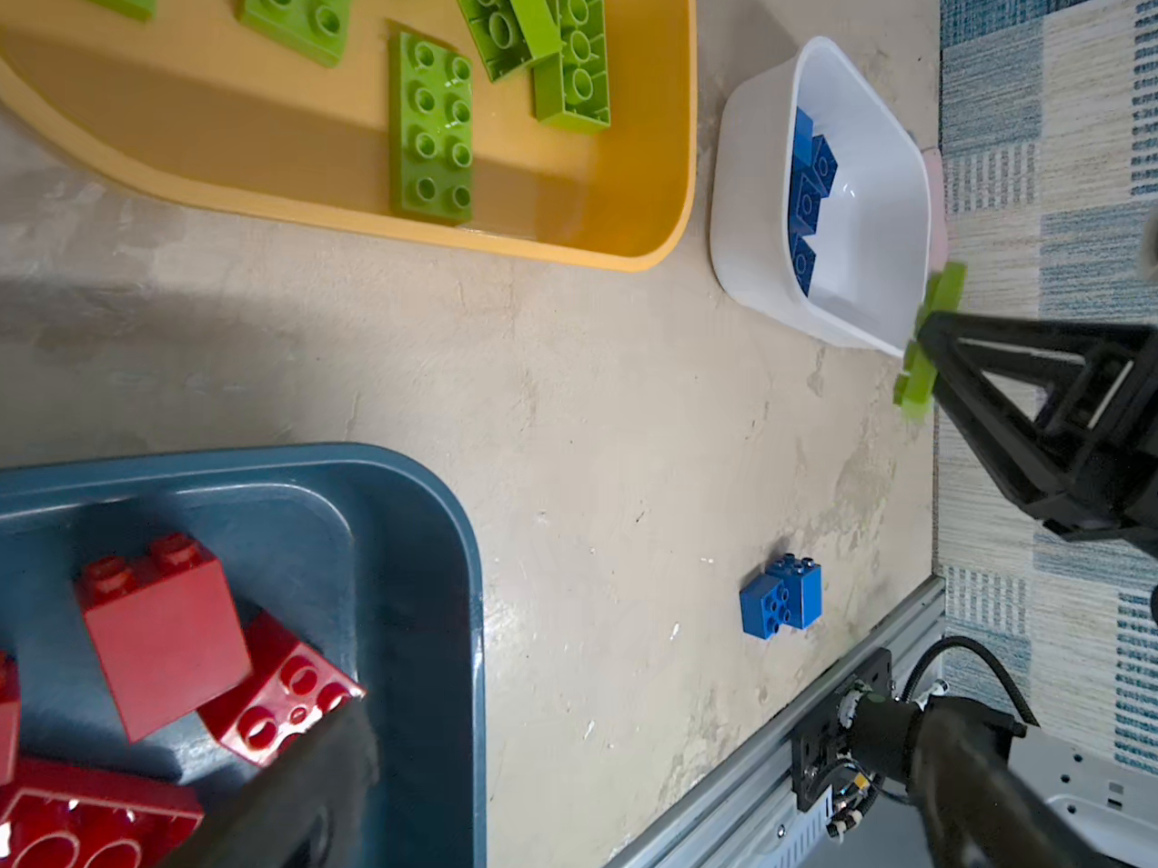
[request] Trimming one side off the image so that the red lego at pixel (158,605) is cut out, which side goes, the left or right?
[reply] left
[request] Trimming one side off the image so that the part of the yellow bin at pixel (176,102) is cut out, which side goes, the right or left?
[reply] left
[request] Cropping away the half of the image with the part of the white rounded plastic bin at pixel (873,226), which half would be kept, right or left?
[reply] left
